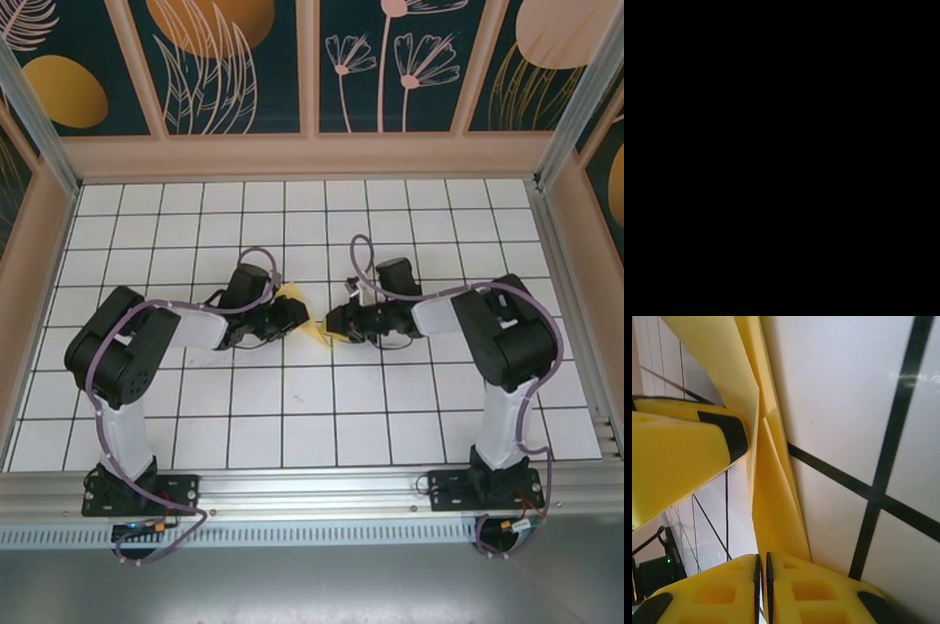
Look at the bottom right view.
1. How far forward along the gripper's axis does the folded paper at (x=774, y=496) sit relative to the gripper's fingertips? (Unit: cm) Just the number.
1.6
